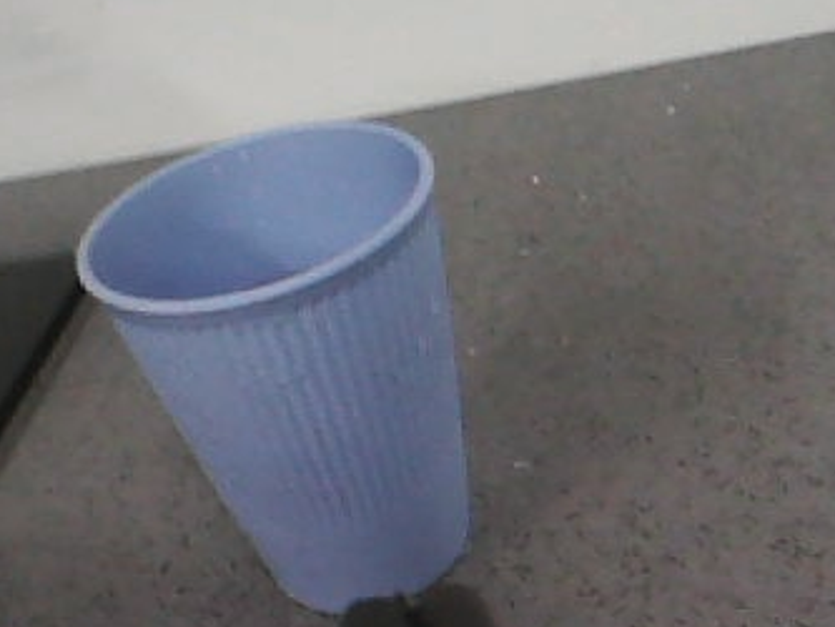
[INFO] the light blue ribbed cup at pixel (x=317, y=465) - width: 0.068 m.
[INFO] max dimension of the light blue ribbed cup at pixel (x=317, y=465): 0.118 m.
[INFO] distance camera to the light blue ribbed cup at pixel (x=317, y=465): 0.274 m.
